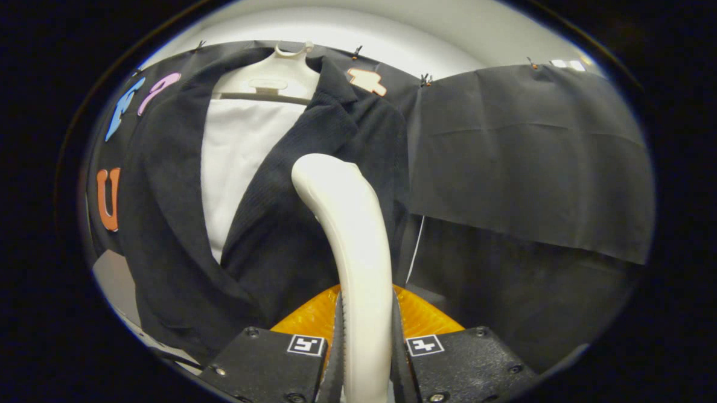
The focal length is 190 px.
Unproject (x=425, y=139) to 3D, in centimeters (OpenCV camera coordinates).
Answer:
(28.0, -30.6, 74.9)

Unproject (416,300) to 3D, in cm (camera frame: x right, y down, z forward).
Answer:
(3.6, 7.2, 10.4)

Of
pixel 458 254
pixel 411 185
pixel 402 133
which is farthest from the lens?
pixel 411 185

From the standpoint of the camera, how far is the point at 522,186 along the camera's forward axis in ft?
1.25

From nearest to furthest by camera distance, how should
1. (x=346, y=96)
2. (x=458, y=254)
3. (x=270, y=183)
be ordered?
(x=270, y=183) → (x=346, y=96) → (x=458, y=254)

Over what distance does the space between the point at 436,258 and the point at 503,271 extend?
0.31m

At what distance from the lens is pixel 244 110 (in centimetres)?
15.7

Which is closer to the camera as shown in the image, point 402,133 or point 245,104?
point 245,104

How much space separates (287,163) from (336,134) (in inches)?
2.49

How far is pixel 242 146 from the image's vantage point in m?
0.16

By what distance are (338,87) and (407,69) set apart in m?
0.87

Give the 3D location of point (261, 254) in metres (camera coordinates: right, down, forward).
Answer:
(-0.093, 0.056, 0.160)

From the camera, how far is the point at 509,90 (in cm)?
38.4

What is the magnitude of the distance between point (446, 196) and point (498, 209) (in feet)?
0.68

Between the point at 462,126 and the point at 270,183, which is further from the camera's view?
the point at 462,126

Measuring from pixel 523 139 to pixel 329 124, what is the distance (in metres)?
0.54

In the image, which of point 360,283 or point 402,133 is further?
point 402,133

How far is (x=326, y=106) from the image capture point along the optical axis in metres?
0.18

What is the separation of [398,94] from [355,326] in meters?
0.95

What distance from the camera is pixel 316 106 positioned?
17.9cm

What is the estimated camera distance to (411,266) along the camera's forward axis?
857mm

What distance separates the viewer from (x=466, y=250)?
1.957 feet

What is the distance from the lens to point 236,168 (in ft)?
0.52
